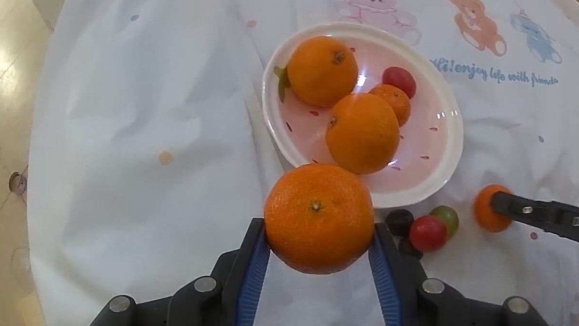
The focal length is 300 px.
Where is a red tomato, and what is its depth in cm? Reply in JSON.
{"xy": [394, 75], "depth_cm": 28.4}
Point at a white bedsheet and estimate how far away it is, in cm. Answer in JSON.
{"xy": [155, 162], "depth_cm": 19.6}
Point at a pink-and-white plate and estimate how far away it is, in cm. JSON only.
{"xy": [424, 164], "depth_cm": 26.7}
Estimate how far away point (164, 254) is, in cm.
17.8
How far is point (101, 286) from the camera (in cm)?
15.3
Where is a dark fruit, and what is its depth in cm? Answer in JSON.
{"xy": [400, 220], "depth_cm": 23.2}
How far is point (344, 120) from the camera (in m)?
0.216
